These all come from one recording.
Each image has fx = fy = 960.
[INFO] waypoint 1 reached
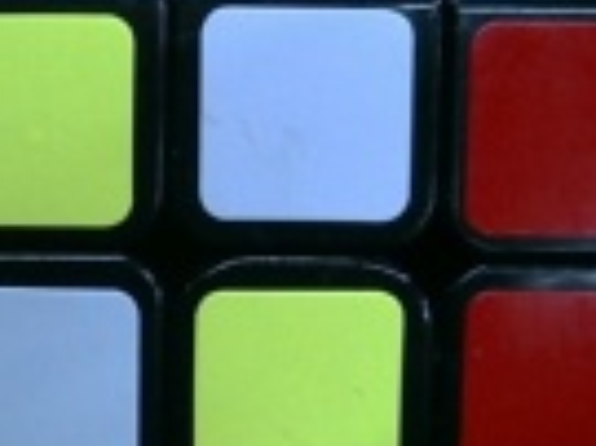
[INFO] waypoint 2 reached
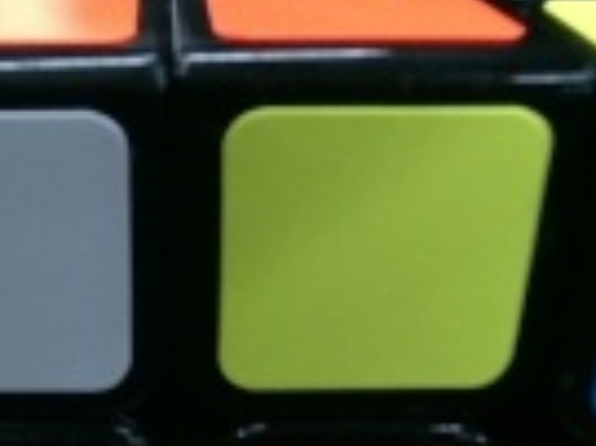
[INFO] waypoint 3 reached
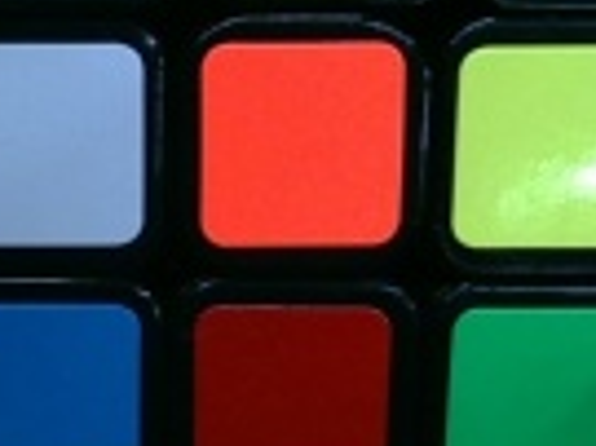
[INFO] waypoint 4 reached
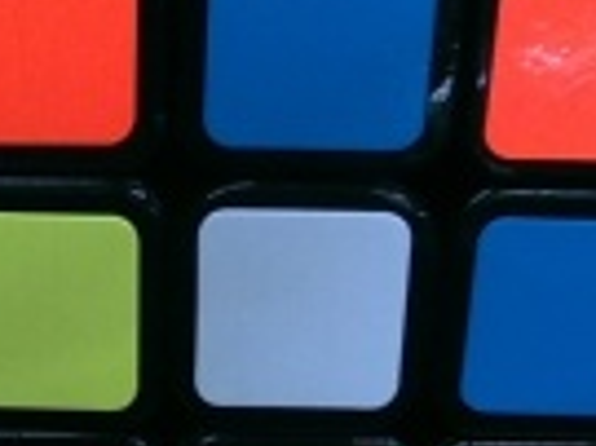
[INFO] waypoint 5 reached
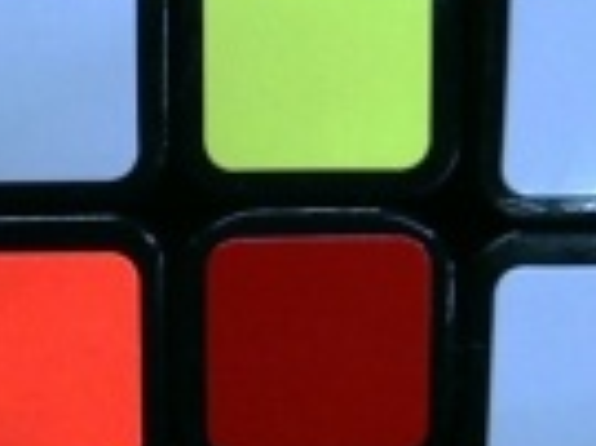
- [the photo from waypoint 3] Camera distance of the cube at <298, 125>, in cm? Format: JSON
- {"result_cm": 7.7}
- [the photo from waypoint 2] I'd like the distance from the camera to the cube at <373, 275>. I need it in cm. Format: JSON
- {"result_cm": 5.8}
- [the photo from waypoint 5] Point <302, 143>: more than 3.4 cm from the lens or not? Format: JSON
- {"result": true}
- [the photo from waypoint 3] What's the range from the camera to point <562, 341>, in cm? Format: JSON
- {"result_cm": 8.3}
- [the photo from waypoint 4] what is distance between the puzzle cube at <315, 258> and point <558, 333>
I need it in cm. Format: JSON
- {"result_cm": 2.0}
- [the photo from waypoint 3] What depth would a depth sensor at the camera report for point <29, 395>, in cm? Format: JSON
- {"result_cm": 7.8}
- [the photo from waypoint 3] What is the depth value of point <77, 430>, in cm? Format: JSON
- {"result_cm": 7.9}
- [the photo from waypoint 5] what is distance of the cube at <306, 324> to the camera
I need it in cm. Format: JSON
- {"result_cm": 7.1}
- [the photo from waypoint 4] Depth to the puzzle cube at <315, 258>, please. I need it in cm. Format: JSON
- {"result_cm": 7.6}
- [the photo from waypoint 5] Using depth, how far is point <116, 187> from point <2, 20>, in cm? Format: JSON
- {"result_cm": 1.5}
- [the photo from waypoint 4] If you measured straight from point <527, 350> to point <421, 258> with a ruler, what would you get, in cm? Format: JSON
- {"result_cm": 1.2}
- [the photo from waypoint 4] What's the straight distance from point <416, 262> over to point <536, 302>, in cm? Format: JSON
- {"result_cm": 1.0}
